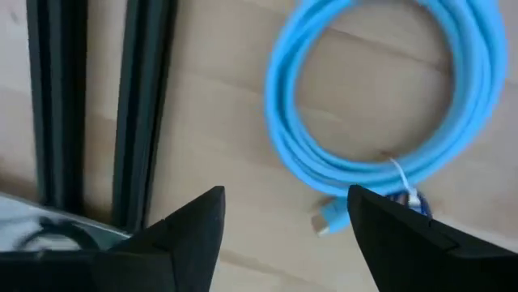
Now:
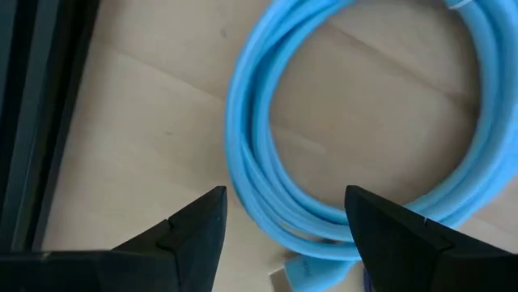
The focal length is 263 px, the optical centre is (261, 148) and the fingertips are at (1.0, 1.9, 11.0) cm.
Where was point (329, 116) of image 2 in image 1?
[340, 93]
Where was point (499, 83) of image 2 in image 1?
[463, 56]
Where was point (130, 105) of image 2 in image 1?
[199, 108]
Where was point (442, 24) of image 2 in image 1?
[418, 16]
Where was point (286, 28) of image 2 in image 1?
[299, 35]
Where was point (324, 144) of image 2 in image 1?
[339, 113]
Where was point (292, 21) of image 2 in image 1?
[303, 29]
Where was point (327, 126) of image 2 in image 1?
[339, 100]
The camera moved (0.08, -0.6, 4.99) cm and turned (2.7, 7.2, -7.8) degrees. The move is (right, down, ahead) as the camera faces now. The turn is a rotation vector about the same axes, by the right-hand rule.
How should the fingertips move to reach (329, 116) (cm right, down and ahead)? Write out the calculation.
Same point in image 1: (340, 93)
Lens distortion: small
Without the rotation = (340, 93) rotated by (-2.7, -7.2, 7.8) degrees = (310, 116)
Disparity in x = 310 - 329 = -19 px
Pixels from centre = 310 - 261 = 49 px
Depth = (focal length · move right - pixels from centre · move ahead) / disparity = (263 · 0.08 - 49 · 4.99) / (-19) = (21.04 - 244.51) / (-19) = -223.47 / (-19) = 11.8 cm
Right of the camera = (x - centre x) · depth / focal length = (329 - 261) · 11.8 / 263 = 3.1 cm
Down from the camera = (y - centre y) · depth / focal length = (116 - 148) · 11.8 / 263 = -1.4 cm
From the fingertips = (right, down, depth) - fingertips = (3.1, -1.4, 11.8) - (1.0, 1.9, 11.0) = (2.1, -3.3, 0.8) cm
If I closed now, would that point be between the fingertips? no
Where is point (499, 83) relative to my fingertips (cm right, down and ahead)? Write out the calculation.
Same point in image 1: (463, 56)
Lens distortion: small
Without the rotation = (463, 56) rotated by (-2.7, -7.2, 7.8) degrees = (421, 100)
Disparity in x = 421 - 499 = -78 px
Pixels from centre = 421 - 261 = 160 px
Depth = (focal length · move right - pixels from centre · move ahead) / disparity = (263 · 0.08 - 160 · 4.99) / (-78) = (21.04 - 798.4) / (-78) = -777.36 / (-78) = 10.0 cm
Right of the camera ≈ 9.2 cm
Down from the camera ≈ -2.5 cm
From the fingertips = (right, down, depth) - fingertips = (9.2, -2.5, 10.0) - (1.0, 1.9, 11.0) = (8.2, -4.4, -1.0) cm
If I closed now, would that point be between the fingertips? no
